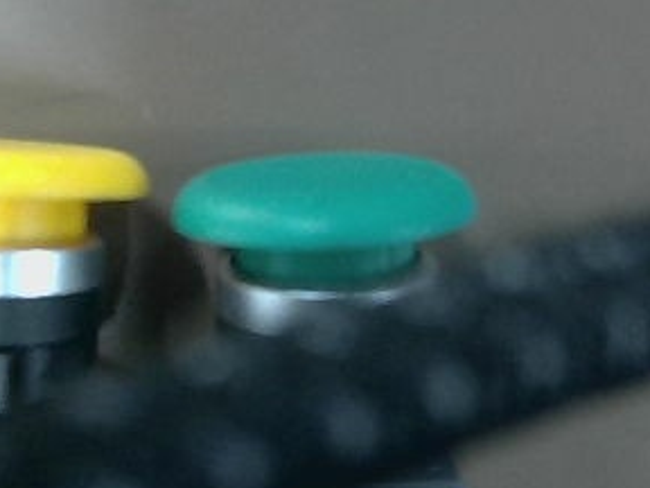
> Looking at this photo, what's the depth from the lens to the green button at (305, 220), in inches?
The camera is 5.1 inches from the green button at (305, 220).
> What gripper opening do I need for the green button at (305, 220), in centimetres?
Around 1.8 centimetres across.
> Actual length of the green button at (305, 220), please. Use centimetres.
Somewhere around 3.8 centimetres.
